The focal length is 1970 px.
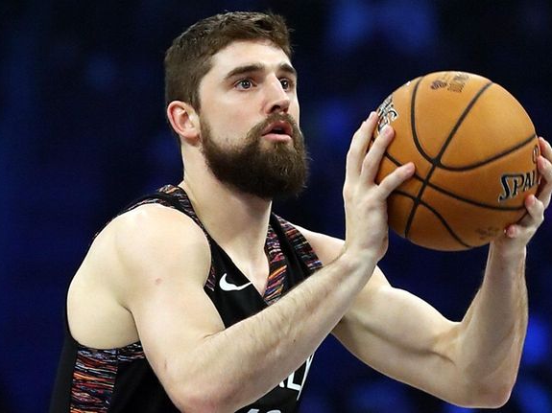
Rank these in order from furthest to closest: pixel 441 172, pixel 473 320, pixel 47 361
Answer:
pixel 47 361 → pixel 473 320 → pixel 441 172

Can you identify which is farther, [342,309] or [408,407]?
[408,407]

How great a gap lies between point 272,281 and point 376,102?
4247mm

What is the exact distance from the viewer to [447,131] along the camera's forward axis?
476 centimetres

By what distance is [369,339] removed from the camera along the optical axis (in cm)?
666

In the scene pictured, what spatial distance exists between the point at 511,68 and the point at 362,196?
19.8 ft

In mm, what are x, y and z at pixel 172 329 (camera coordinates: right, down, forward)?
(-263, 312, 5001)

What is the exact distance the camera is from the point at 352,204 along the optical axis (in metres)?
4.90

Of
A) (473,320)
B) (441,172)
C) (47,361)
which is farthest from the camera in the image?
(47,361)

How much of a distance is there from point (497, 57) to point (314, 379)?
2.10m

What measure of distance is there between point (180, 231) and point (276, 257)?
1025 millimetres

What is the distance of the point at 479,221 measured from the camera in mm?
4807

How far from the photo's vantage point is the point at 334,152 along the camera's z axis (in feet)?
33.8

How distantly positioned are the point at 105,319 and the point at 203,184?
0.80 meters

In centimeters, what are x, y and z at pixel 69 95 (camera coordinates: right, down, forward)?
(-104, -56, 996)

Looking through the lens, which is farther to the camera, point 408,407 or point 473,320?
point 408,407

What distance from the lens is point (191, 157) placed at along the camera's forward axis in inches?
255

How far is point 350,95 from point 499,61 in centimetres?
87

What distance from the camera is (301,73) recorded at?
414 inches

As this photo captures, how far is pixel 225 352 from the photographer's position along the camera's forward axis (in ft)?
15.8

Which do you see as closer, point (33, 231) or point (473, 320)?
point (473, 320)

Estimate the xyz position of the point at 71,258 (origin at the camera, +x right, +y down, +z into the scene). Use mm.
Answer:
(-1018, 258, 9807)

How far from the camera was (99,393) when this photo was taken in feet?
19.2
